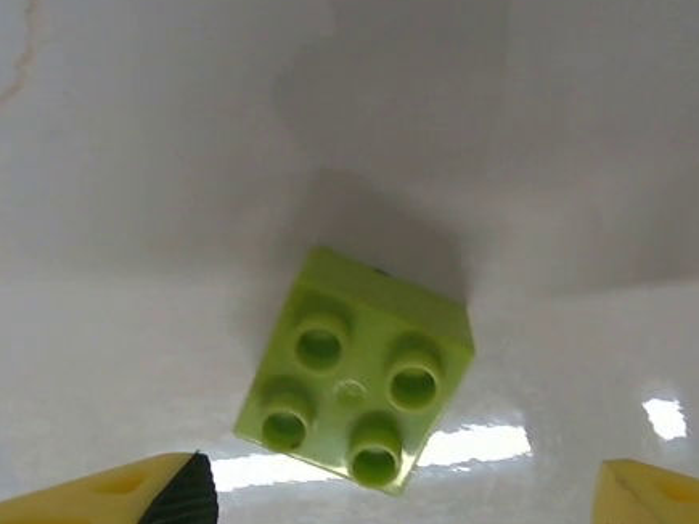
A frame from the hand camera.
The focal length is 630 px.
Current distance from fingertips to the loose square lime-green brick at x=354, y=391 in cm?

1.7 centimeters

